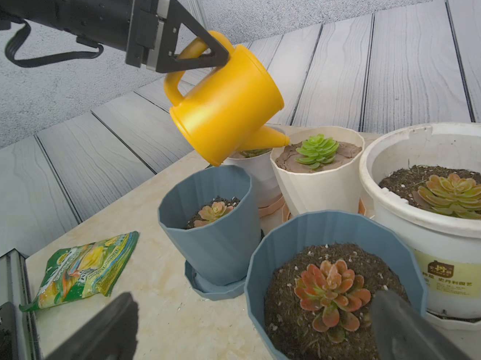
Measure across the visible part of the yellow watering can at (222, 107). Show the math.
Actual size ~ 11.6 cm
Edges: (184, 137), (268, 73)
Size in the image = sqrt((268 - 184)**2 + (137 - 73)**2) = 106 px
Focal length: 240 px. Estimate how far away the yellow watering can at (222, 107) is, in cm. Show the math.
Depth = focal length * actual size / size in the image = 240 * 11.6 / 106 = 26.3 cm
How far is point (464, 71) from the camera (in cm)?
44.3
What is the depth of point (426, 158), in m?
0.296
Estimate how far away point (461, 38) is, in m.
0.430
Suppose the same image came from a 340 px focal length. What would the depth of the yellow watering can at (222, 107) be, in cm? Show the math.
Depth = focal length * actual size / size in the image = 340 * 11.6 / 106 = 37.2 cm
